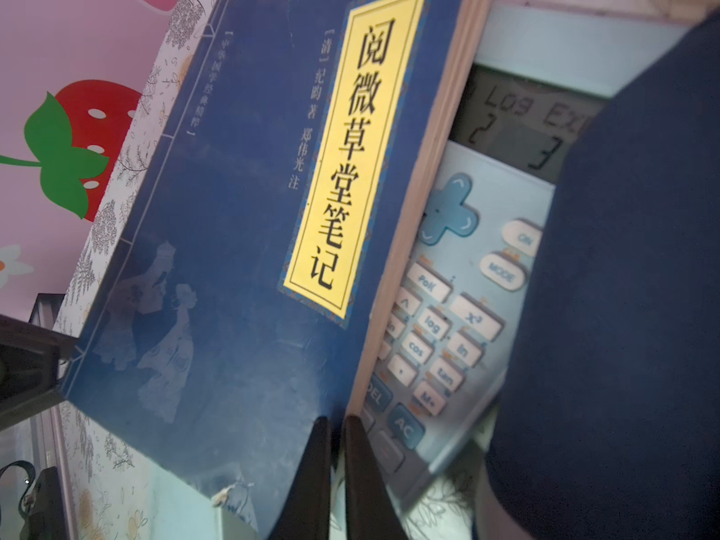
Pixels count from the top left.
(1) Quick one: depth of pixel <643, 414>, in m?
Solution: 0.053
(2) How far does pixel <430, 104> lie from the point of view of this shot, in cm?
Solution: 8.8
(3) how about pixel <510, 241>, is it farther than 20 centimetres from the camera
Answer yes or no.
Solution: no
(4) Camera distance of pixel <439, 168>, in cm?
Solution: 9.9
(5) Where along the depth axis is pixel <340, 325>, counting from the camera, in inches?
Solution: 3.7
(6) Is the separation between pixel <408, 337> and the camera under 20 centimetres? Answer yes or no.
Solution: yes
